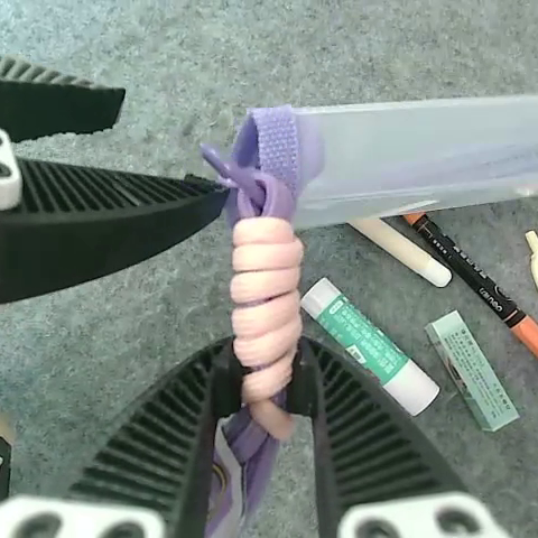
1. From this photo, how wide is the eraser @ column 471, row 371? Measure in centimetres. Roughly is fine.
2 centimetres
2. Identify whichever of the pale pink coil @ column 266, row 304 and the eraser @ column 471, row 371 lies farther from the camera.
the eraser
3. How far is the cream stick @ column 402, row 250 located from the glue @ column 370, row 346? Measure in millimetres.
56 millimetres
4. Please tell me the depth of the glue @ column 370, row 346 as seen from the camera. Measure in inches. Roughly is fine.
10 inches
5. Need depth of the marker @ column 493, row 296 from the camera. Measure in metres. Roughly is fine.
0.27 metres
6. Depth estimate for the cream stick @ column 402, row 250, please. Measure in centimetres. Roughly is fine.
27 centimetres
